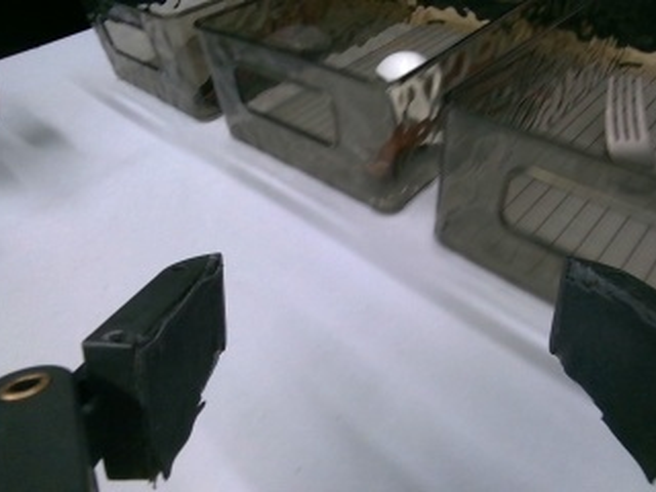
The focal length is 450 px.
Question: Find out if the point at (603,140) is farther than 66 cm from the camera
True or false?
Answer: False

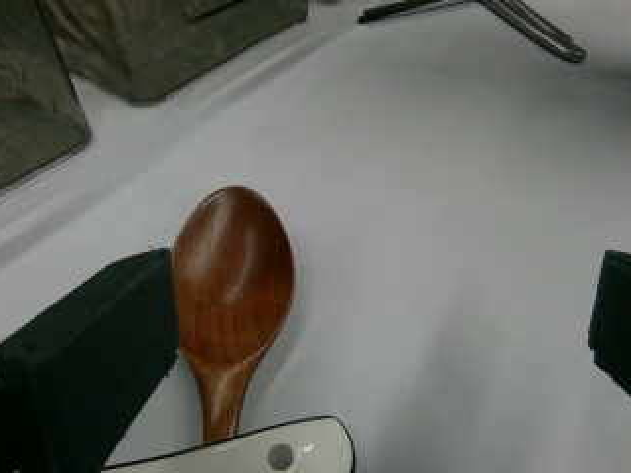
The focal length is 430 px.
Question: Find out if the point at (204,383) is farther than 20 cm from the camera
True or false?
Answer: False

